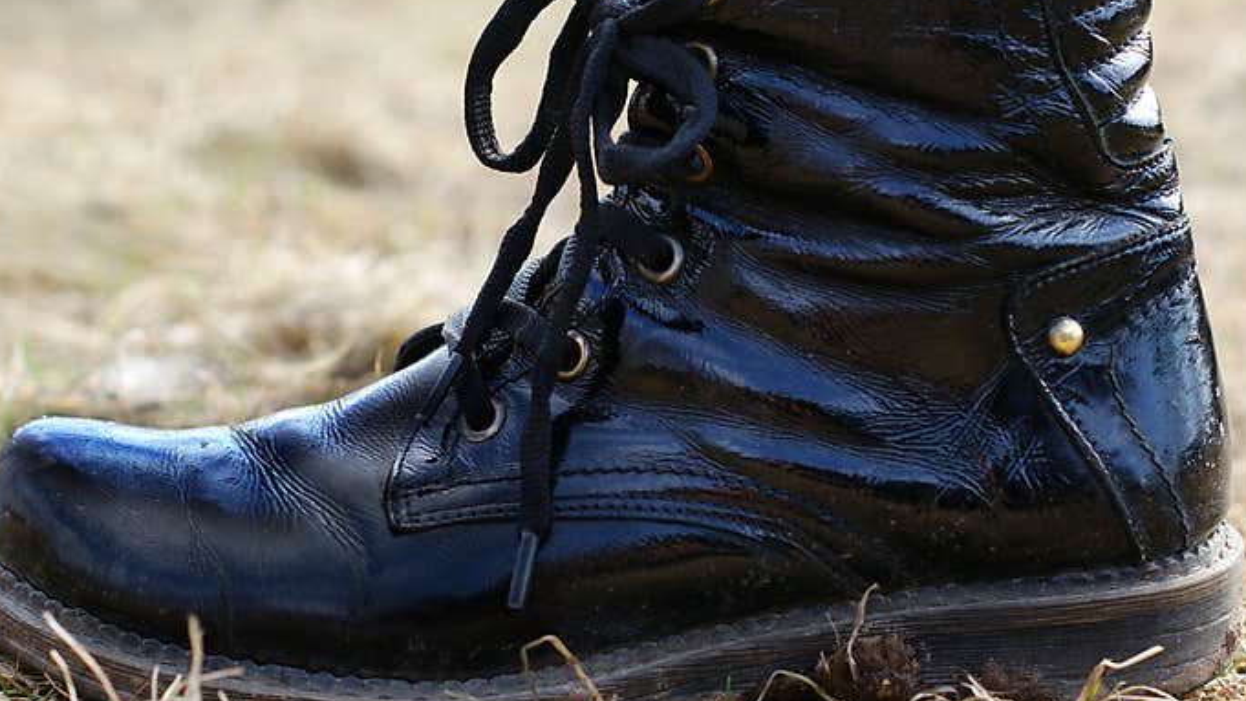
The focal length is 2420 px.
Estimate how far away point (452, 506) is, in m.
0.556
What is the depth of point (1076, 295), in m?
0.546
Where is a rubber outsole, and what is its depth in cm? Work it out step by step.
Position in the image: (685, 663)
Endpoints: (17, 663), (1234, 636)
Apparent span = sqrt((1234 - 17)**2 + (663 - 636)**2) = 1217 px
Physical span ~ 28.0 cm
Depth = focal length * physical span / apparent span = 2420 * 28.0 / 1217 = 55.7 cm
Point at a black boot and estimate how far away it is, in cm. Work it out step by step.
Position in the image: (725, 352)
Endpoints: (85, 681), (1155, 132)
Apparent span = sqrt((1155 - 85)**2 + (681 - 132)**2) = 1203 px
Physical span ~ 27.5 cm
Depth = focal length * physical span / apparent span = 2420 * 27.5 / 1203 = 55.3 cm
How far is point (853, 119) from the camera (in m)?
0.541
